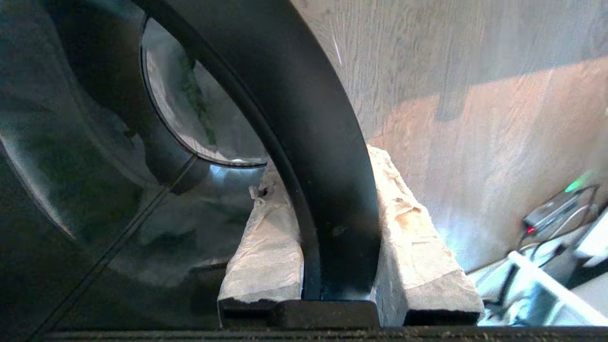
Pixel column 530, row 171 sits 0.99 m from the camera.
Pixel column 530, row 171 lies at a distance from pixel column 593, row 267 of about 0.94 m.
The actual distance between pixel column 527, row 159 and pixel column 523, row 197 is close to 0.17 m.
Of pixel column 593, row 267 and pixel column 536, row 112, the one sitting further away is pixel column 593, row 267.
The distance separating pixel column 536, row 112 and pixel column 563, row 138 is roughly 0.20 m.
